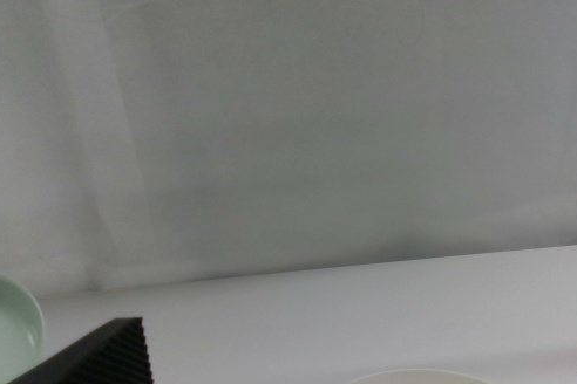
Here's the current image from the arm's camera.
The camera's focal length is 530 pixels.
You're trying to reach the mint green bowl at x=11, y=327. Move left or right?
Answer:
left
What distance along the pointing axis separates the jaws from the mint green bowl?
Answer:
254mm
